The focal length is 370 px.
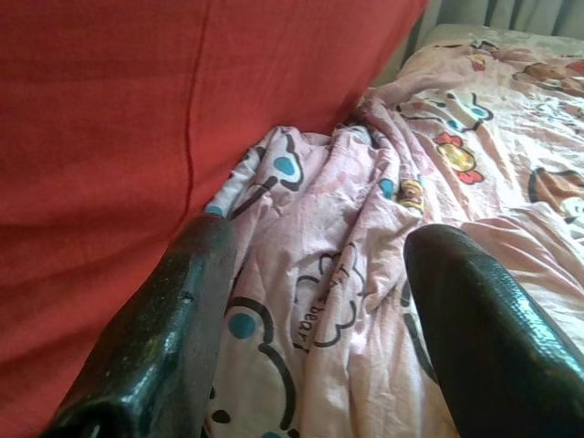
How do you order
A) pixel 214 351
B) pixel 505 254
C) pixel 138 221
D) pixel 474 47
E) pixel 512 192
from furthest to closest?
pixel 474 47, pixel 512 192, pixel 505 254, pixel 138 221, pixel 214 351

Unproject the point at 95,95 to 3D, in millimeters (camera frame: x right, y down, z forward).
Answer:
(-84, -52, 157)

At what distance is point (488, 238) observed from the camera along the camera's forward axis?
42.8cm

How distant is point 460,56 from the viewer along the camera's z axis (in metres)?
1.030

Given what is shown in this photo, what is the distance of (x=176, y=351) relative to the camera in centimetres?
5.7

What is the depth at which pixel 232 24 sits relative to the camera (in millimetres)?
218

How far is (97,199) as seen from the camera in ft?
0.611

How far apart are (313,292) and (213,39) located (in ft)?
0.881

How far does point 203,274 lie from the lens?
7.2 centimetres

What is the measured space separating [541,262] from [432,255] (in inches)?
14.86

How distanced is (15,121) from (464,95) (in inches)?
35.43

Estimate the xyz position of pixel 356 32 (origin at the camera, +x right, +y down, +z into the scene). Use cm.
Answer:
(8.1, -23.2, 45.7)

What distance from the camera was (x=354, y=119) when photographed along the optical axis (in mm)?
765

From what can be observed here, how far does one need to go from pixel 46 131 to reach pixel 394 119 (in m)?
0.711

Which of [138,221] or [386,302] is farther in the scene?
[386,302]

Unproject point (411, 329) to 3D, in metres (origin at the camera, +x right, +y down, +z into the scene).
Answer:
(0.127, 0.118, 0.385)

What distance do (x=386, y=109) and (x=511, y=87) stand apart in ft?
1.142

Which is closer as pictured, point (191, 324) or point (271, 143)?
point (191, 324)

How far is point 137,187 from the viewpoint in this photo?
0.213 metres

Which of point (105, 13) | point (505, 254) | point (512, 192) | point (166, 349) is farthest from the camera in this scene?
point (512, 192)

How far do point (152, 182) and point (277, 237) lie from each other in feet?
0.611

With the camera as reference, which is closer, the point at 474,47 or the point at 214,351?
the point at 214,351

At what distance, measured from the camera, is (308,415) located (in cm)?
35.8
